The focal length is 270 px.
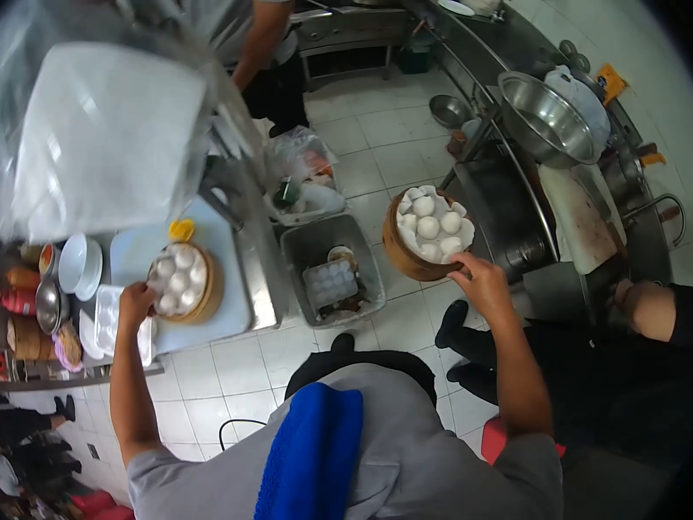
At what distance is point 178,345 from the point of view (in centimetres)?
49.1

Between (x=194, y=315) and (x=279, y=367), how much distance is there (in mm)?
936

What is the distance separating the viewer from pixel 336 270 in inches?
44.88

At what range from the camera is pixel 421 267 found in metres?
0.418

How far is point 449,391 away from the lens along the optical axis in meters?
1.230

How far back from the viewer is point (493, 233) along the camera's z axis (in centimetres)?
103.6

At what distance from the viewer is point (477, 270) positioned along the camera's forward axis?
365 millimetres

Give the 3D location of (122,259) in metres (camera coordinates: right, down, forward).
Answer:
(-0.587, -0.005, 0.520)

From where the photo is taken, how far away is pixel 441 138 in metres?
1.544

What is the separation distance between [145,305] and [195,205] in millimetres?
265

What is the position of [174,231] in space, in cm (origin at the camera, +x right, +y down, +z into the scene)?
(-39.7, -6.8, 52.2)

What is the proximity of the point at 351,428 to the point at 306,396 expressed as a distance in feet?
0.227

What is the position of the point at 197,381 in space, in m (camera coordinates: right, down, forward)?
(-0.839, 0.697, 1.231)

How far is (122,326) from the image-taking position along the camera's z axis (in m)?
0.320

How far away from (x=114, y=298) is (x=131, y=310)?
0.239 meters

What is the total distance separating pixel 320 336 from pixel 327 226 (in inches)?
23.86

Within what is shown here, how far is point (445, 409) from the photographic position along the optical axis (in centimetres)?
122.3

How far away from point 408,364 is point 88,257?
104.7cm
